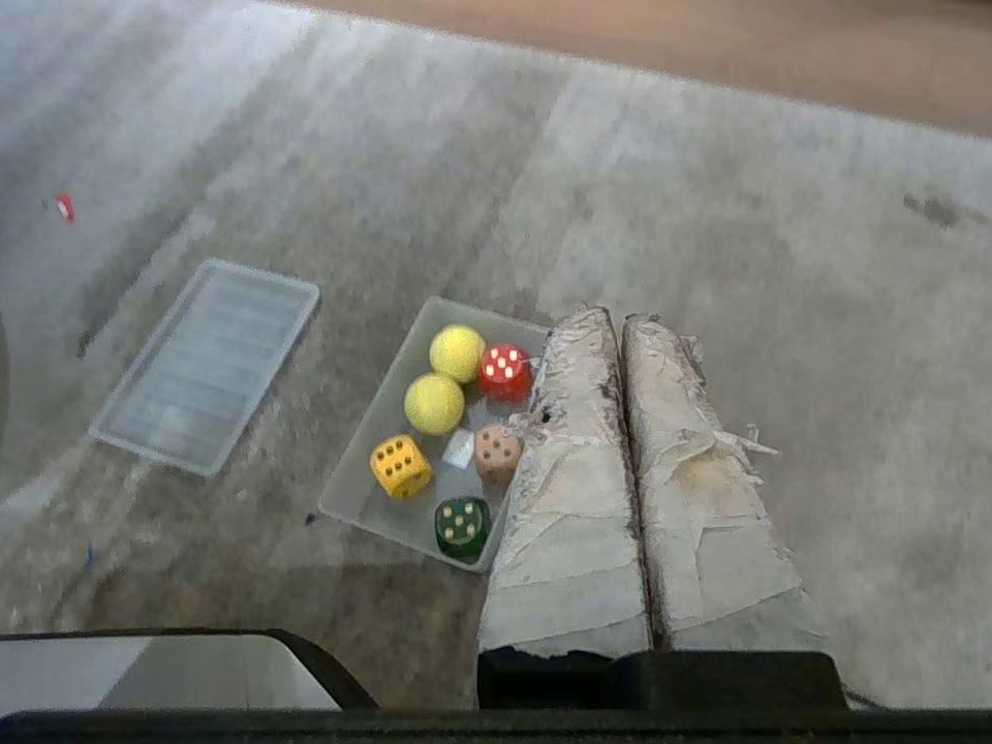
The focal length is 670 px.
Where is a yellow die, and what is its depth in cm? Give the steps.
Position in the image: (403, 471)
Edges: (382, 443), (419, 492)
Span in pixels = √((419 − 382)² + (492 − 443)²) = 61 px
Physical span ≈ 6.5 cm
Distance = focal length × physical span / span in pixels = 670 × 6.5 / 61 = 71.4 cm
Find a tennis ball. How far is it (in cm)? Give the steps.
Position in the image: (458, 342)
Edges: (448, 377), (465, 326)
Span in pixels = √((465 − 448)² + (377 − 326)²) = 54 px
Physical span ≈ 6.1 cm
Distance = focal length × physical span / span in pixels = 670 × 6.1 / 54 = 75.7 cm
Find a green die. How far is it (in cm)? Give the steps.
Position in the image: (462, 520)
Edges: (462, 497), (462, 560)
Span in pixels = 560 − 497 = 63 px
Physical span ≈ 6.2 cm
Distance = focal length × physical span / span in pixels = 670 × 6.2 / 63 = 65.9 cm
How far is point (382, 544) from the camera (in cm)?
71.8
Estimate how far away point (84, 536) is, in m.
0.75
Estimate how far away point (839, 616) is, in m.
0.65
